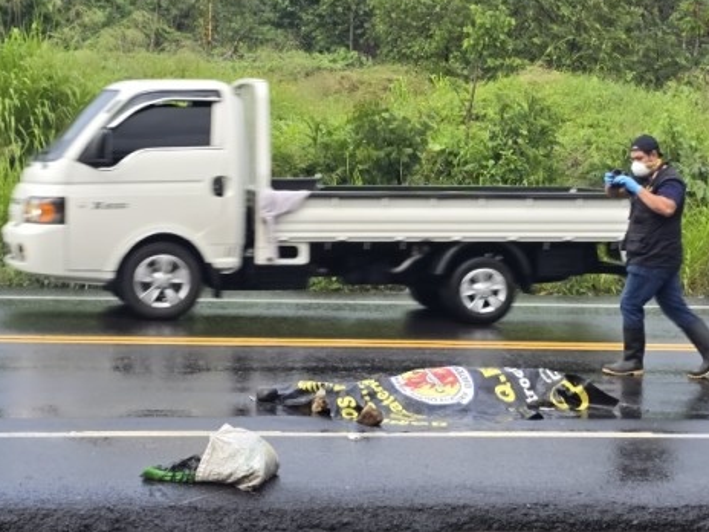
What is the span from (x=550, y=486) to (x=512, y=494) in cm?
28

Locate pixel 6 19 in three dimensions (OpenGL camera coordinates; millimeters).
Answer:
(-7315, 5193, -34419)

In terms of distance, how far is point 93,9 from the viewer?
3516 cm

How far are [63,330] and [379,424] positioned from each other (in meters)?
4.73

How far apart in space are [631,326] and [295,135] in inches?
458

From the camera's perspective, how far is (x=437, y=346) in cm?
1316

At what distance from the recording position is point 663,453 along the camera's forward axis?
9371 mm

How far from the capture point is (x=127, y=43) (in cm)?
3105

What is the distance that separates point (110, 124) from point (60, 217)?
35.9 inches

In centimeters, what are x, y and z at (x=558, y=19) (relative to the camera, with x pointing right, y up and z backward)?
(428, 518, -3426)

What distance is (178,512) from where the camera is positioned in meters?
7.70

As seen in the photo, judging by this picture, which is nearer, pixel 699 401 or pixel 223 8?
pixel 699 401

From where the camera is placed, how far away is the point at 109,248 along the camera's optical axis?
1409cm

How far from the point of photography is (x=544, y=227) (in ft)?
47.5

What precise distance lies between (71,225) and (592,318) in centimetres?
501

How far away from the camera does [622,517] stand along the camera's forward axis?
8.00 m

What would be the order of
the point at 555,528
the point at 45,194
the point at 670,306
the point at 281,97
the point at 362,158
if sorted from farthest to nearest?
the point at 281,97 > the point at 362,158 > the point at 45,194 > the point at 670,306 > the point at 555,528

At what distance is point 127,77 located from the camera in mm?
25270

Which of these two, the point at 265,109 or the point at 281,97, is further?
the point at 281,97

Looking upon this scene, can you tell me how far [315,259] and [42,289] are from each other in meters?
3.67

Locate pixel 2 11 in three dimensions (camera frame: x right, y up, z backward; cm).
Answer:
(-736, 532, -3417)

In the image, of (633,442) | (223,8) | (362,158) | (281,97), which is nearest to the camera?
(633,442)

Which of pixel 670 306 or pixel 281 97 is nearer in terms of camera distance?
pixel 670 306
